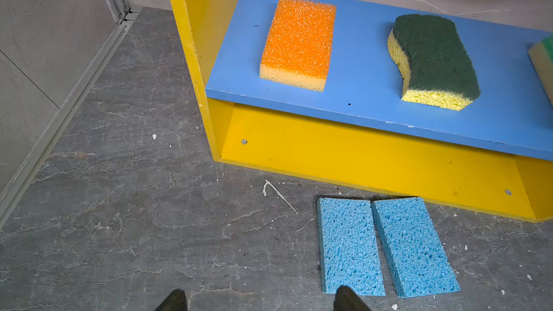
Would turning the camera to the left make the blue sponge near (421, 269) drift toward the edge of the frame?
yes
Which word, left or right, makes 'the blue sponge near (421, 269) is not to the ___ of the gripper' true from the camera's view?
left
